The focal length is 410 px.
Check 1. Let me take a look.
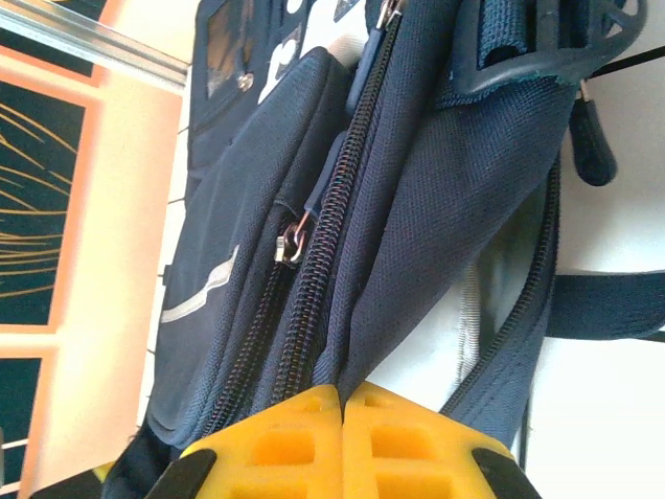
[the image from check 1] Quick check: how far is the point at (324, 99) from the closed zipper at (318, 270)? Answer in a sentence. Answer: The straight-line distance between the point at (324, 99) and the closed zipper at (318, 270) is 3.1 inches.
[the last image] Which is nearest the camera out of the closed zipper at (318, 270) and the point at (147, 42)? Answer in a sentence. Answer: In the comparison between the closed zipper at (318, 270) and the point at (147, 42), the closer to the camera is the closed zipper at (318, 270).
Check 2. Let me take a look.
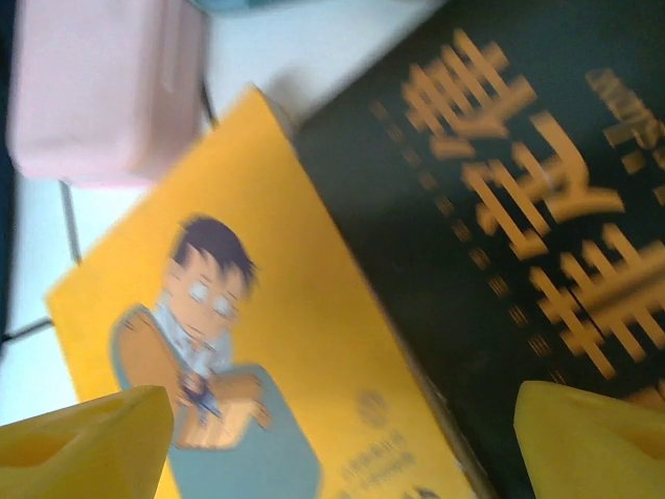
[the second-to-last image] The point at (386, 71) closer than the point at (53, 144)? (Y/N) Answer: Y
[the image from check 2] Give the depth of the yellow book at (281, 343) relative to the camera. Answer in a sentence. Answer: The estimated depth of the yellow book at (281, 343) from the camera is 5.1 inches.
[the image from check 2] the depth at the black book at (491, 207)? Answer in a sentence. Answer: The estimated depth of the black book at (491, 207) from the camera is 4.1 inches.
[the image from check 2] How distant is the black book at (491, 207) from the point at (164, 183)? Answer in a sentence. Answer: The point at (164, 183) and the black book at (491, 207) are 4.6 inches apart.
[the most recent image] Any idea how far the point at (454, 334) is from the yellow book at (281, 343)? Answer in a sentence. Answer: The actual distance between the point at (454, 334) and the yellow book at (281, 343) is close to 2.1 inches.
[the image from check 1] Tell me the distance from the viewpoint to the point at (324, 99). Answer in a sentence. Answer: The picture puts the point at (324, 99) at a depth of 5.9 inches.
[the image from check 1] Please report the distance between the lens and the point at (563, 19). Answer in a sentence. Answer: The depth at the point at (563, 19) is 3.8 inches.
